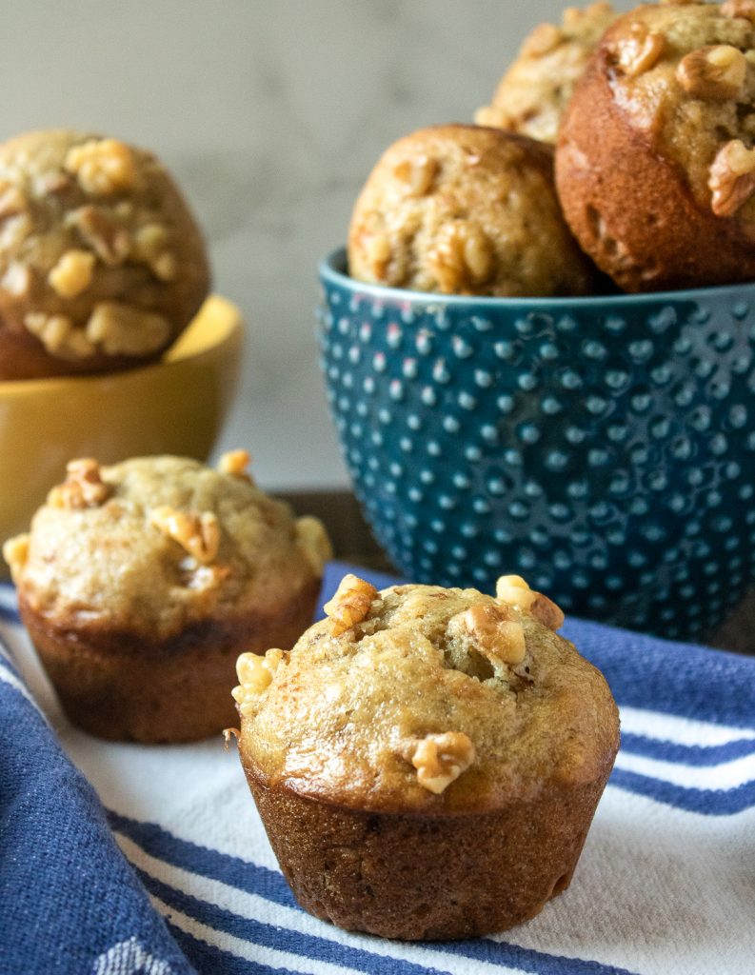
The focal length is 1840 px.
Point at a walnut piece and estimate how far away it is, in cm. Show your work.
Position in the image: (126, 329)
Edges: (87, 323), (168, 336)
Apparent size = √((168 - 87)² + (336 - 323)²) = 82 px
True size ≈ 2.1 cm
Depth = focal length · true size / apparent size = 1840 · 2.1 / 82 = 47.1 cm
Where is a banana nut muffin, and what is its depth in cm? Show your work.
Position in the image: (427, 757)
Edges: (254, 795), (618, 719)
Apparent size = √((618 - 254)² + (795 - 719)²) = 372 px
True size ≈ 6.6 cm
Depth = focal length · true size / apparent size = 1840 · 6.6 / 372 = 32.6 cm
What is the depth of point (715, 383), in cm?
39.8
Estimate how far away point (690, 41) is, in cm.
37.6
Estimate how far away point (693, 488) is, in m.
0.408
